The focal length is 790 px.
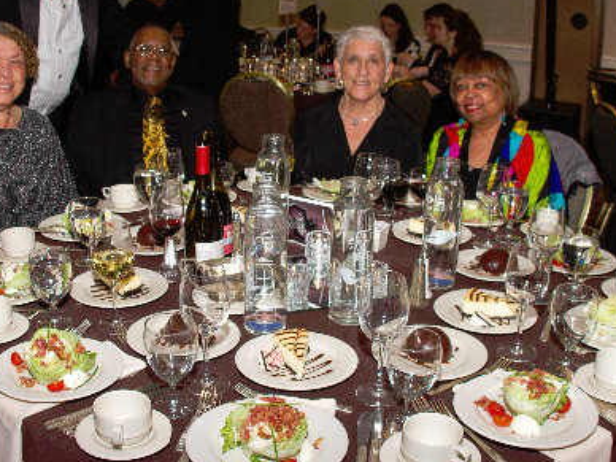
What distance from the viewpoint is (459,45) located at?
20.3ft

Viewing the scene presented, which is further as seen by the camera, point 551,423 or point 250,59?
point 250,59

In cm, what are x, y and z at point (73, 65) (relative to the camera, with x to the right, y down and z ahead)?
(-120, -85, 400)

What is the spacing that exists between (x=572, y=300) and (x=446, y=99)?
4.31 m

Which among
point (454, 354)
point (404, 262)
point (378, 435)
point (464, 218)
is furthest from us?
point (464, 218)

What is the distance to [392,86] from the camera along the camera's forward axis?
5.35 meters

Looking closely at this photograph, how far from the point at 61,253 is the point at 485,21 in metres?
7.10

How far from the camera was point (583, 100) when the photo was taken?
6.49m

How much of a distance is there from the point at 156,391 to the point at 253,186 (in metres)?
1.28

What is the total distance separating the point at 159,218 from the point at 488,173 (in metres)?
1.29

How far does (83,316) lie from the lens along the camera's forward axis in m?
1.93

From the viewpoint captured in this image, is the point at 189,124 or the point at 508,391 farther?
the point at 189,124

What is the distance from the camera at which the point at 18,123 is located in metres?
2.85

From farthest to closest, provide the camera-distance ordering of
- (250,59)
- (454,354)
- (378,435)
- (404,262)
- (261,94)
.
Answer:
(250,59)
(261,94)
(404,262)
(454,354)
(378,435)

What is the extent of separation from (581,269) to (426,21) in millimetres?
5085

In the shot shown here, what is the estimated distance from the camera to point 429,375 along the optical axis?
1.52 metres

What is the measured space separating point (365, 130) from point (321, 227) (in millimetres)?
1084

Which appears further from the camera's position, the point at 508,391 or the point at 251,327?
the point at 251,327

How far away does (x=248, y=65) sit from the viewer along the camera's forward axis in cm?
677

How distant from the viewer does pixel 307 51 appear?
800cm

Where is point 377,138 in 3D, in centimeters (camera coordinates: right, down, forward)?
(29, -39, 337)

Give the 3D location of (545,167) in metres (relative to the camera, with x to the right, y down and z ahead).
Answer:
(0.93, -0.25, 3.10)

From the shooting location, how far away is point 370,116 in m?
3.40
